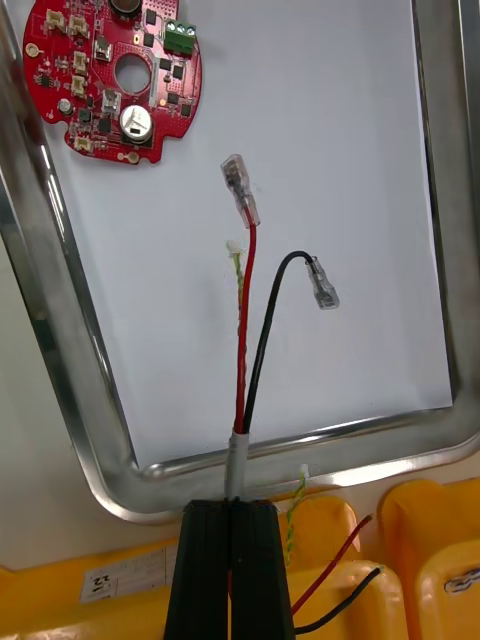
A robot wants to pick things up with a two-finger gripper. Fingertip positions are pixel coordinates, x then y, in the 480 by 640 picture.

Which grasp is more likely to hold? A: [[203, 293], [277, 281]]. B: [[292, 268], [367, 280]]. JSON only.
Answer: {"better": "A", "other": "misses"}

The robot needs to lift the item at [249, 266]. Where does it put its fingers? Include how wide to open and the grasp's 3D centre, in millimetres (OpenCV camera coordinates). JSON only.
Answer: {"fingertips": [[196, 284], [290, 291]], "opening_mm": 52, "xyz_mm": [7, -18, 218]}

